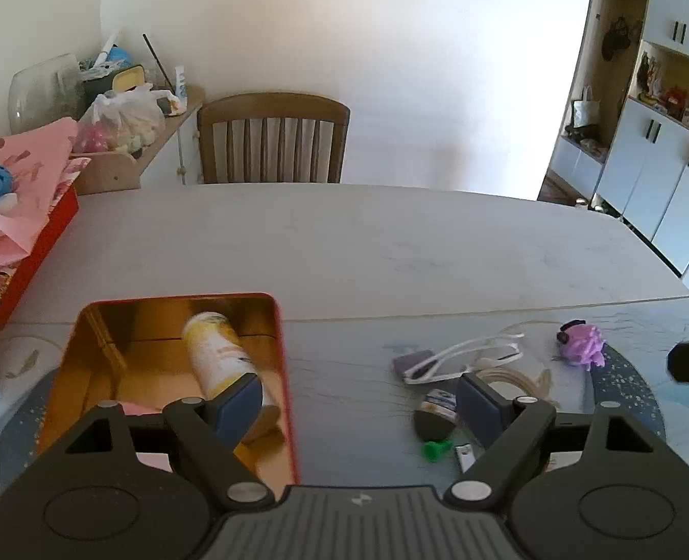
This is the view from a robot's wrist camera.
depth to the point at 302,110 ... 1042 mm
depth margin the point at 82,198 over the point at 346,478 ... 292 mm
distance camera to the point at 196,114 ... 965 mm
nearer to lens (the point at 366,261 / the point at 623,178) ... the point at 366,261
